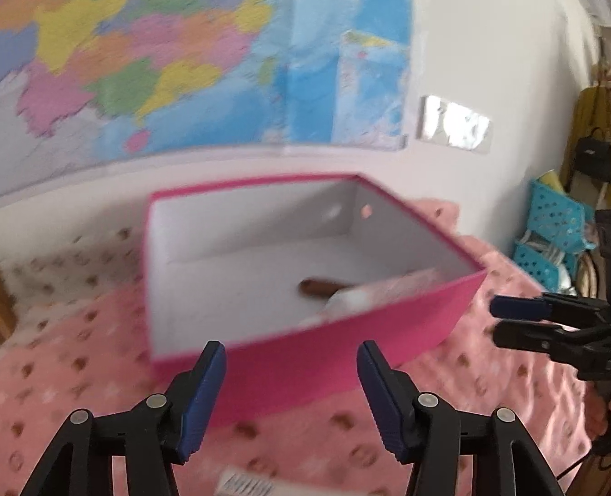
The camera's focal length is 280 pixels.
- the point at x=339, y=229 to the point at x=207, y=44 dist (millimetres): 334
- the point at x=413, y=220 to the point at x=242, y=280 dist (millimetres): 221
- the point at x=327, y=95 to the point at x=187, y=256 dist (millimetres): 298
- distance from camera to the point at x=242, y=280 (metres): 0.336
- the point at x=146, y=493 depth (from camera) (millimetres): 34
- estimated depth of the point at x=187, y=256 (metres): 0.354
